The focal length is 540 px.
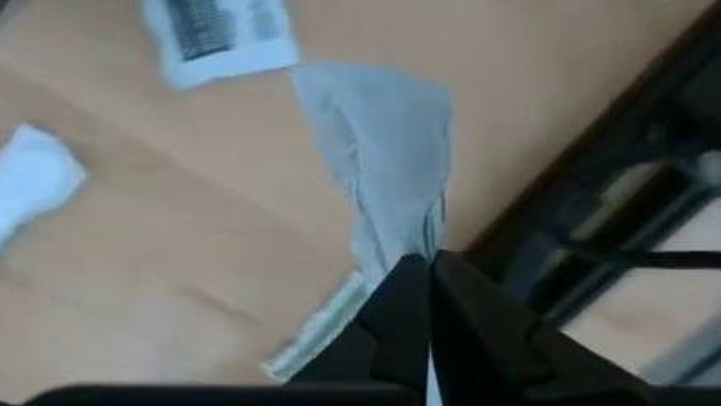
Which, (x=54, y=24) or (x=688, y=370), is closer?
(x=54, y=24)

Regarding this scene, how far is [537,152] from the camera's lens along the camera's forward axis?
261 mm

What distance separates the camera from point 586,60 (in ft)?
0.780

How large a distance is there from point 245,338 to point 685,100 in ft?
0.821

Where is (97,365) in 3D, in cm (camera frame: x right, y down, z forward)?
(-14.4, 8.9, 29.9)

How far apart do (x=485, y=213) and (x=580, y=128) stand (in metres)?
0.063

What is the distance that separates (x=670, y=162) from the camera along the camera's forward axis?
258 mm

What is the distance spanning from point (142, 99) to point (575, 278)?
0.238 meters

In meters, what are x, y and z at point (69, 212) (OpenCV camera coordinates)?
(-0.133, 0.004, 0.247)

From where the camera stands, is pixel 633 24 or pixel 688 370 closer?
pixel 633 24

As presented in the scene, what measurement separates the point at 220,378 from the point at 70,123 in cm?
16.9

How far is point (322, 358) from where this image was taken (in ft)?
0.212

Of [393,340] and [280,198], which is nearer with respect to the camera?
[393,340]

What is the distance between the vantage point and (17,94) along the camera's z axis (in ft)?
0.705

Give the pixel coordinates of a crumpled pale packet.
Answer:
(385, 147)

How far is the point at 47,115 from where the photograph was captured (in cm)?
22.1

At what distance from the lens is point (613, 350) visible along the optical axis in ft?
1.155

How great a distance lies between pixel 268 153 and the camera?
0.243 m
